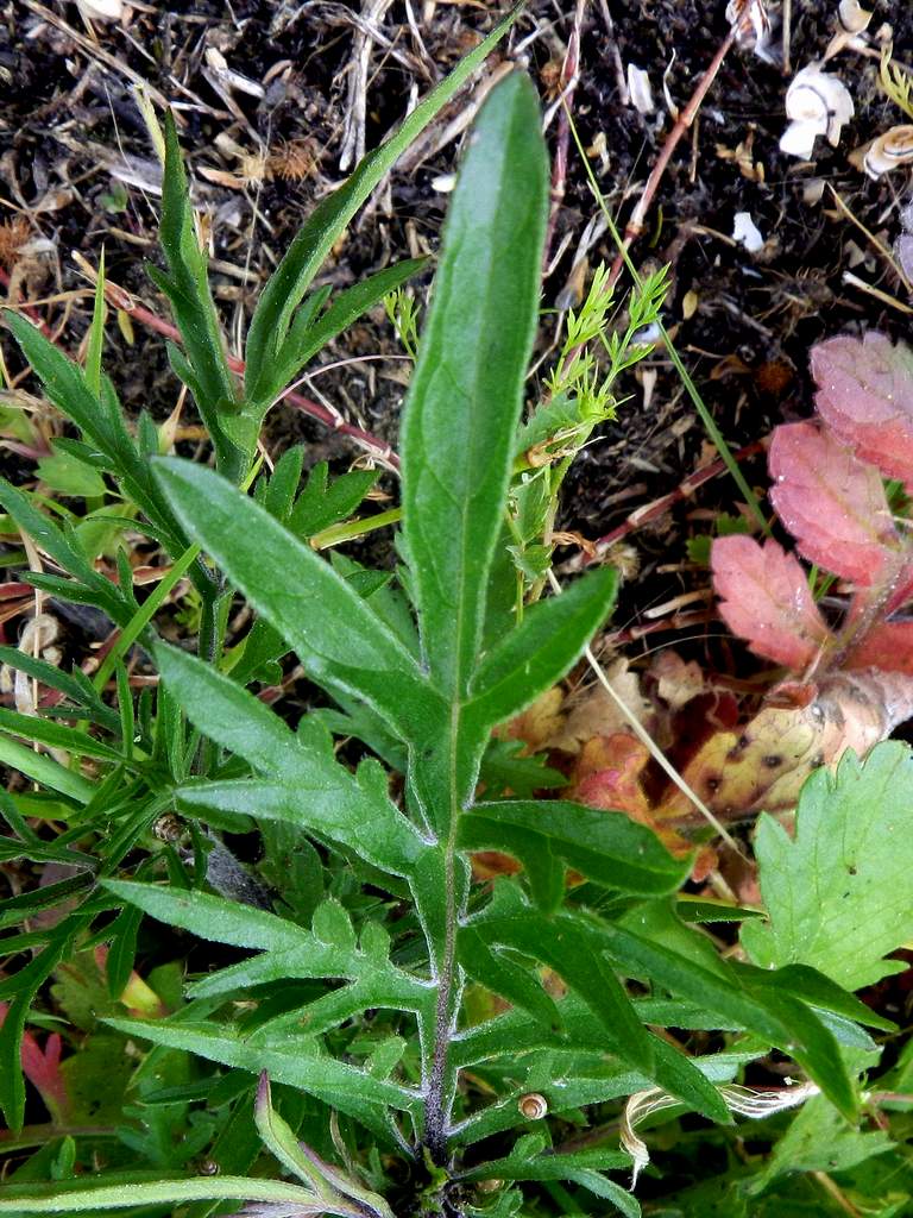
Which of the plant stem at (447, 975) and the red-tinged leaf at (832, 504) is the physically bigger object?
The plant stem

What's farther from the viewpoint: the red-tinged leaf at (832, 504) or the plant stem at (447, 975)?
The red-tinged leaf

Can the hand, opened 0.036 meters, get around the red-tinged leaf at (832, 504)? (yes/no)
Yes

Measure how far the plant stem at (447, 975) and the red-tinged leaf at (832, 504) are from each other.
0.10 meters

